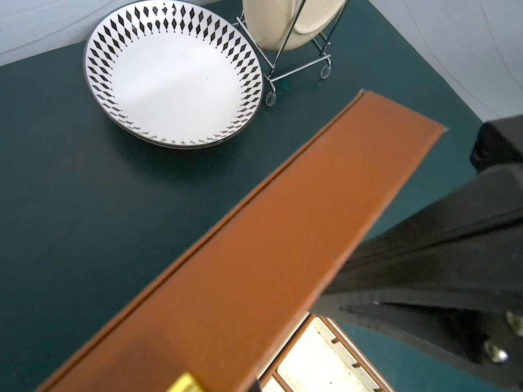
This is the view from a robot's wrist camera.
lateral correction for the patterned plate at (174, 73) = left
EE vertical move in image to aim at the patterned plate = up
